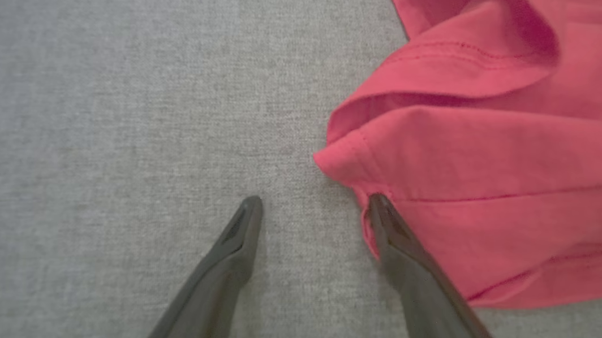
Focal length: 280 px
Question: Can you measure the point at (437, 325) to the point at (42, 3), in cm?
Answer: 19.0 centimeters

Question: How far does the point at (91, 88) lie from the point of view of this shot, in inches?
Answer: 4.2 inches

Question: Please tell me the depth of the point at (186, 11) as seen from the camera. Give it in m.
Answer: 0.123 meters

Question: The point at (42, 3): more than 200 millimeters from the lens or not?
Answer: no

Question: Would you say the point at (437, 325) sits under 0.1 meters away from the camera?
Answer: yes

